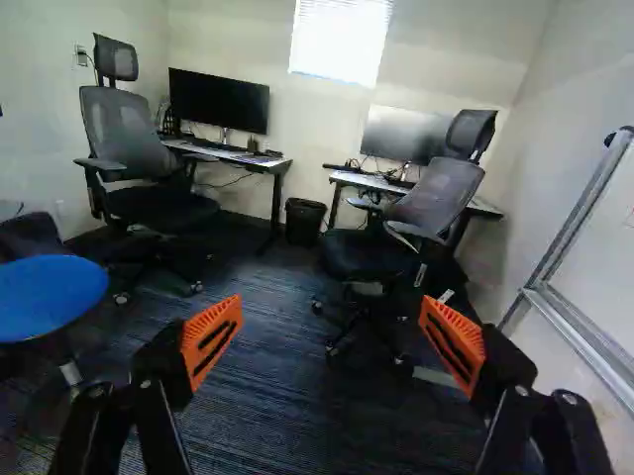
[request] Is the headrest lost if only the right half of the frame is kept?
[reply] yes
[request] Relative to the monitor, is steering to the left a move away from or toward it?
[reply] toward
[request] If the robot grabbed at the view's centre and missed the headrest, on which side of the headrest did that attempt land, right or left?
[reply] right
[request] Which image direction, right or left, takes a centred tool away from the monitor?
[reply] right
[request] With only a small cloth at hand, which would be harder to cover completely, the monitor or the headrest?
[reply] the monitor
